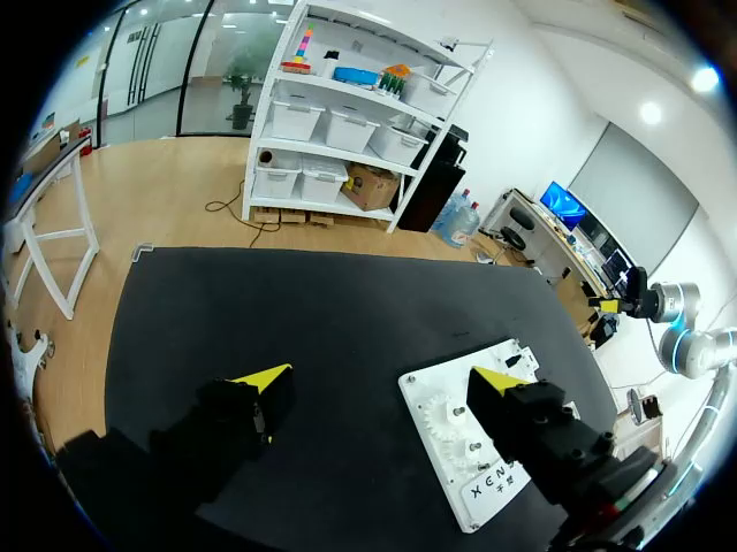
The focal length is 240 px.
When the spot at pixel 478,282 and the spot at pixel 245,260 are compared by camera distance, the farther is the spot at pixel 478,282.
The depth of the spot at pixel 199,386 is 17.7 centimeters.
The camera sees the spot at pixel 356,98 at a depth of 137.1 centimeters.
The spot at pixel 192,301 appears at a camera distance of 23.0 centimeters.
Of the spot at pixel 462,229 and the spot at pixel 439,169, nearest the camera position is the spot at pixel 439,169.
